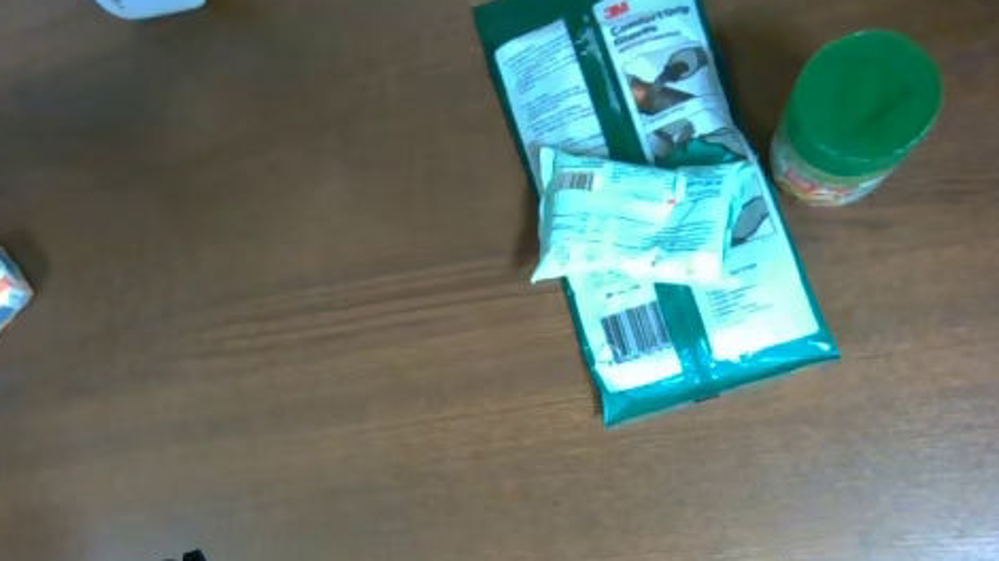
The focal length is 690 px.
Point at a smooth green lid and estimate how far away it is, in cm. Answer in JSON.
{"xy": [864, 100], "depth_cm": 33.8}
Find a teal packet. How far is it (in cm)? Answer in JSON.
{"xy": [600, 49], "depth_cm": 44.8}
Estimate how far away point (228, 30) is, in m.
0.529
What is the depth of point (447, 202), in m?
0.472
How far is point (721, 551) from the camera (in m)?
0.411
